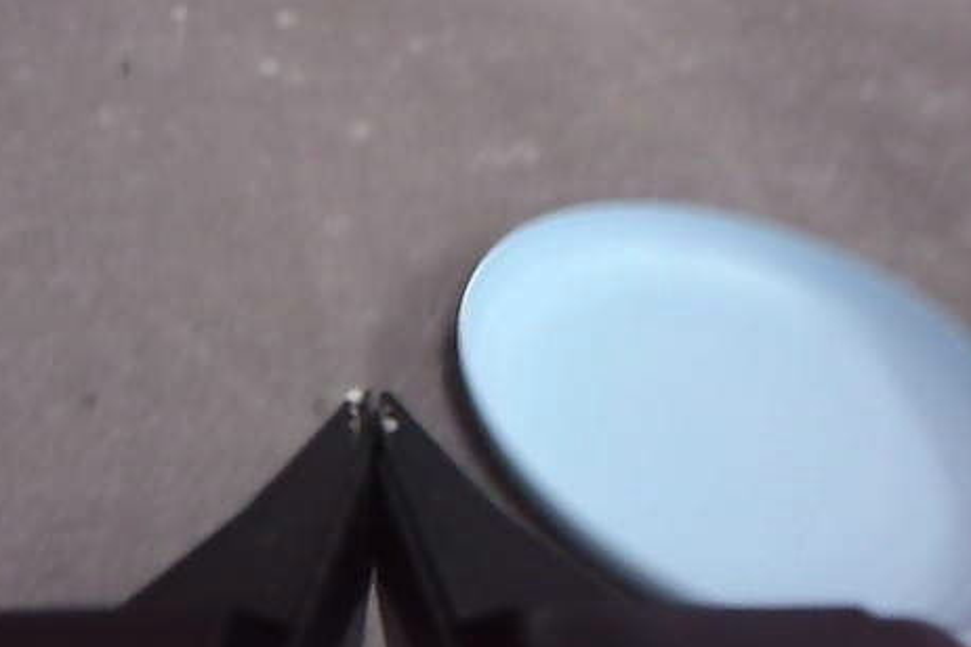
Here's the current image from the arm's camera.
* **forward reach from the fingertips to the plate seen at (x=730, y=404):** 176 mm
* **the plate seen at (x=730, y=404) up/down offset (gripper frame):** 101 mm down
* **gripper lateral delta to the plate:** 125 mm right
